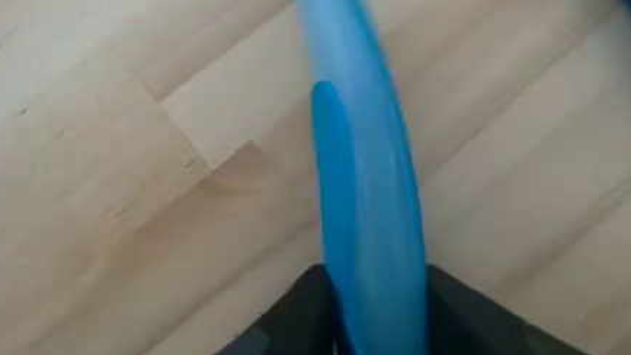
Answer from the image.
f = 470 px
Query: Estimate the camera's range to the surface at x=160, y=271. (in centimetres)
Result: 11.0 centimetres
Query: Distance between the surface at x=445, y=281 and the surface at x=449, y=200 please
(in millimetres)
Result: 25 millimetres
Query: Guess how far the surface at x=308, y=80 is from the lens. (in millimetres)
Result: 117 millimetres
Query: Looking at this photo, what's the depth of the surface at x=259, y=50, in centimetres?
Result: 11.9 centimetres
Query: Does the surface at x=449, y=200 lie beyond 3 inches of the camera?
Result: yes
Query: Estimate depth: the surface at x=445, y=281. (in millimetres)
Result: 91 millimetres
